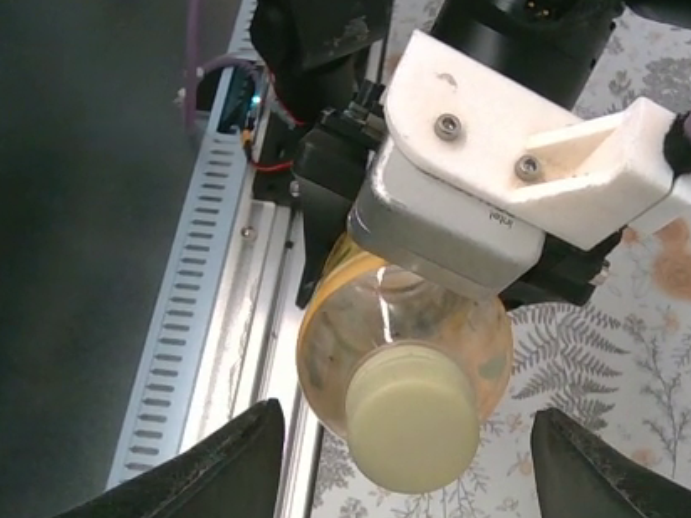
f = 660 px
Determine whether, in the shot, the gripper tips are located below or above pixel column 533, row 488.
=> In the shot, the gripper tips are above pixel column 533, row 488.
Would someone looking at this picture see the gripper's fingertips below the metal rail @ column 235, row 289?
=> Yes.
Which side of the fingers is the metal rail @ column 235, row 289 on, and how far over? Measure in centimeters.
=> Approximately 13.1 cm left.
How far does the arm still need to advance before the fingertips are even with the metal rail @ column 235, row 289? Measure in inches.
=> Approximately 10.1 in.
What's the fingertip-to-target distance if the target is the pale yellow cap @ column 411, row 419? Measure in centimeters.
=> 0.7 cm from the fingertips.
